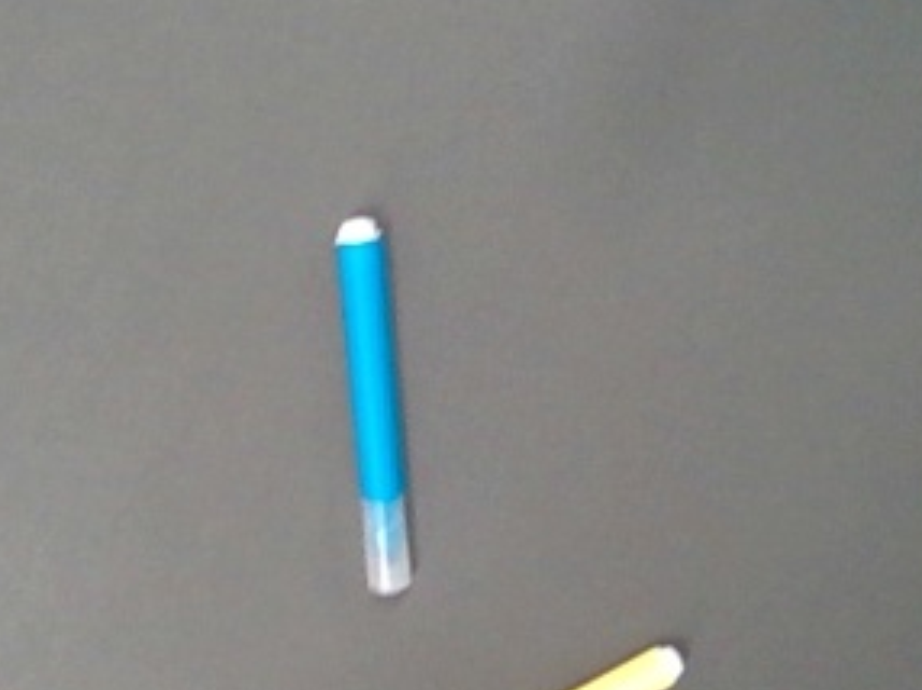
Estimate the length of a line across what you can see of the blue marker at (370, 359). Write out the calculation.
Real size ≈ 13.8 cm
Opposite edges: (357, 217), (393, 595)
Size in pixels = sqrt((393 - 357)^2 + (595 - 217)^2) = 380 px
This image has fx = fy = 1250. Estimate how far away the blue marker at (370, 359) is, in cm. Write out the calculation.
Distance = focal length * real size / size in pixels = 1250 * 13.8 / 380 = 45.4 cm
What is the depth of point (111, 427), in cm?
44.7
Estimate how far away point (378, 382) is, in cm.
44.1
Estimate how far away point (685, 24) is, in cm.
42.3
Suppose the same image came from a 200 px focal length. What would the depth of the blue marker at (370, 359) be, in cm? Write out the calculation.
Distance = focal length * real size / size in pixels = 200 * 13.8 / 380 = 7.3 cm
